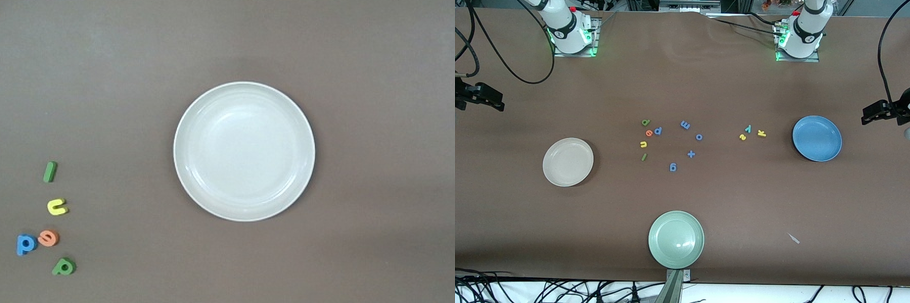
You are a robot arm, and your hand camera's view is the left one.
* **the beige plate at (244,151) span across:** 20 cm
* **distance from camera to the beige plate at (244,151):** 58 cm
